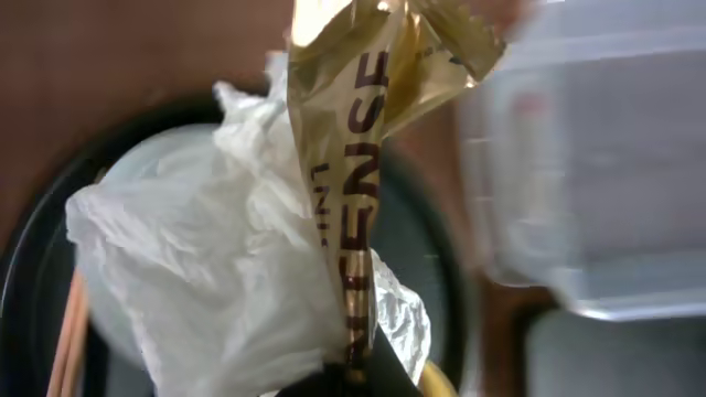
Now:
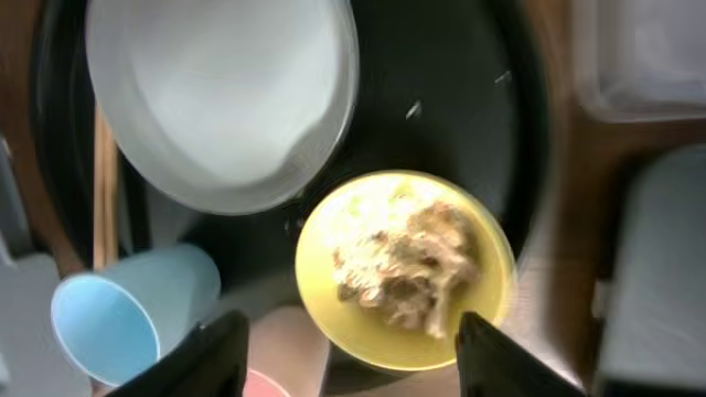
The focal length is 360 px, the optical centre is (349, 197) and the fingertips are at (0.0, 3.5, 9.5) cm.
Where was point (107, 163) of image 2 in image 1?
[74, 338]
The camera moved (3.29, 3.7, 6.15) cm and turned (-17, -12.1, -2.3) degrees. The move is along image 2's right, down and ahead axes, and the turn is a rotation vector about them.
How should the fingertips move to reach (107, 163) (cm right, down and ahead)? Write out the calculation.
Same point in image 1: (74, 338)
Lens distortion: small
With the camera's turn undone = (74, 338) rotated by (17, 12.1, 2.3) degrees = (188, 207)
Shift in x = 188 − 107 = 81 px
Pixels from centre = 188 − 349 = -161 px
Depth = (focal length × move right − pixels from centre × move ahead) / shift = (360 × 3.29 − (-161) × 6.15) / 81 = (1184.4 − (-990.15)) / 81 = 2174.55 / 81 = 26.8 cm
Right of the camera ≈ -18.3 cm
Down from the camera ≈ -2.5 cm
Offset = (right, down, depth) − fingertips = (-18.3, -2.5, 26.8) − (0.0, 3.5, 9.5) = (-18.3, -6.0, 17.3) cm
Is that point where the fingertips would close? no
